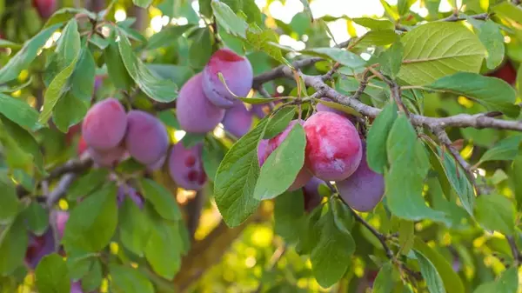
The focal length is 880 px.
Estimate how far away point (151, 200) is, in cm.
84.3
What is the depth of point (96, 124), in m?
0.795
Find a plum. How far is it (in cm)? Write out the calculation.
Pixel: (276, 144)
Edge pixels: (278, 134), (300, 187)
Size in the image = √((300 - 278)² + (187 - 134)²) = 57 px
Physical size ≈ 3.8 cm
Distance from the camera = focal length × physical size / size in the image = 880 × 3.8 / 57 = 58.7 cm
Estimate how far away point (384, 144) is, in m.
0.508
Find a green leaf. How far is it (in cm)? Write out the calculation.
Pixel: (239, 178)
Edge pixels: (228, 225), (261, 120)
Size in the image = √((261 - 228)² + (225 - 120)²) = 110 px
Physical size ≈ 7.2 cm
Distance from the camera = focal length × physical size / size in the image = 880 × 7.2 / 110 = 57.6 cm
